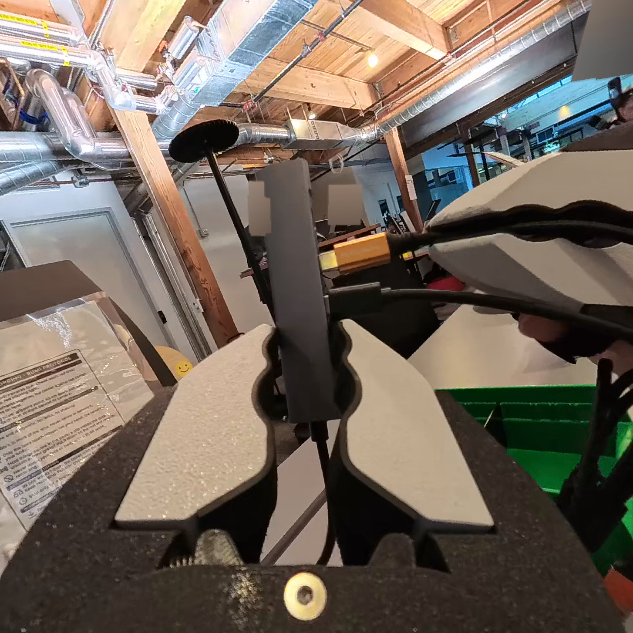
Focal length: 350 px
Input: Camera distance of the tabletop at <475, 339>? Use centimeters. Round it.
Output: Roughly 113 cm
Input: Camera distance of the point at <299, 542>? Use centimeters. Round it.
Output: Roughly 48 cm
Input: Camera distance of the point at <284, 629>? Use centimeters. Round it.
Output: Roughly 4 cm
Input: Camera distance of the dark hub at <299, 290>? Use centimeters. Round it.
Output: Roughly 14 cm
